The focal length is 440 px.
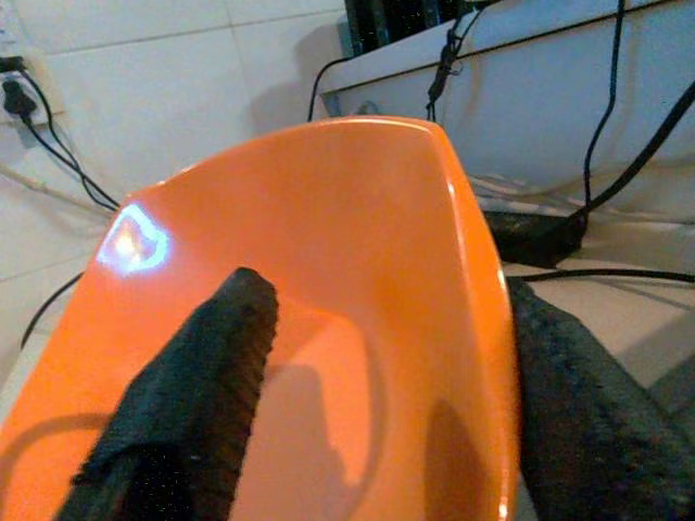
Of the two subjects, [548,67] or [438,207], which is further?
[548,67]

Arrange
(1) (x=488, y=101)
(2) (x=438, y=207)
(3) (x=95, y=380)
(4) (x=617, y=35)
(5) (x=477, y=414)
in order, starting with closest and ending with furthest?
(5) (x=477, y=414) → (2) (x=438, y=207) → (3) (x=95, y=380) → (4) (x=617, y=35) → (1) (x=488, y=101)

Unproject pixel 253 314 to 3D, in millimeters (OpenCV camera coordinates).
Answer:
(-17, 10, 83)

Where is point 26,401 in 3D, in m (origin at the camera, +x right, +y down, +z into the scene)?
(-0.140, 0.062, 0.191)

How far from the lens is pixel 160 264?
0.224m

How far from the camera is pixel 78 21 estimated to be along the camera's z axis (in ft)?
1.909

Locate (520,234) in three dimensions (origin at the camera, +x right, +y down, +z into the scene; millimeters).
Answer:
(169, -23, 411)

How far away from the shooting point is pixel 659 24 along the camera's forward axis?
0.941ft

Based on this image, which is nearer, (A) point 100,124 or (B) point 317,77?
(A) point 100,124

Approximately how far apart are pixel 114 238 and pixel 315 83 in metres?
0.600

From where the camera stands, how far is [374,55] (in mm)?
588

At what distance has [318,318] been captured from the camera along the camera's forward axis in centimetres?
19.7

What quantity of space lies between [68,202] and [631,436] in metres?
0.715

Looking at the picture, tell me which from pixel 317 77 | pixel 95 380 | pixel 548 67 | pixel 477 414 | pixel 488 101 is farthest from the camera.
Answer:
pixel 317 77

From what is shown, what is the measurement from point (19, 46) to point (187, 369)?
695mm

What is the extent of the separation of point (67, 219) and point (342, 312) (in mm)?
592

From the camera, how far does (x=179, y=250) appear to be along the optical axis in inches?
8.81

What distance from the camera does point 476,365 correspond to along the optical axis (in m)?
0.079

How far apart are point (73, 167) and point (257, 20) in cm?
36.8

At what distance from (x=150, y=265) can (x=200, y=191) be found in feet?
0.157

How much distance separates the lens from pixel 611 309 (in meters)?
0.316

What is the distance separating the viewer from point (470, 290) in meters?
0.086

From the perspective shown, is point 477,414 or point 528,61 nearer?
point 477,414
